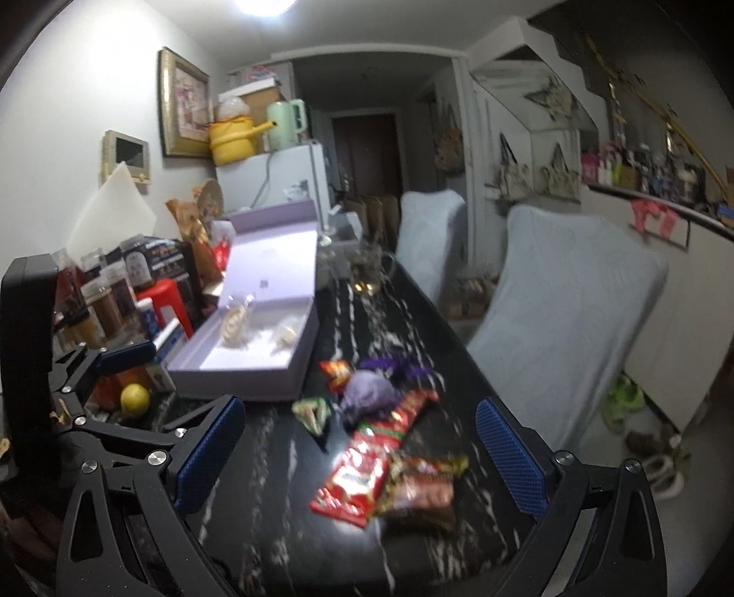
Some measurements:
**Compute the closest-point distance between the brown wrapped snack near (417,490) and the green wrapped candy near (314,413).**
3.5in

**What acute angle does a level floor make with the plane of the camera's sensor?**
65 degrees

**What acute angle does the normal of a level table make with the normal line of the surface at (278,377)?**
88 degrees

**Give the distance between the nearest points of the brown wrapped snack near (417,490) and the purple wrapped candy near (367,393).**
3.0in

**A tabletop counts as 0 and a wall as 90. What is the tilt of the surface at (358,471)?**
2 degrees

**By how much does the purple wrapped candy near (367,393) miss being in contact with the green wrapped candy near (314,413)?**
0.8in

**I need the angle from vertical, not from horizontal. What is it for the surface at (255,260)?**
55 degrees

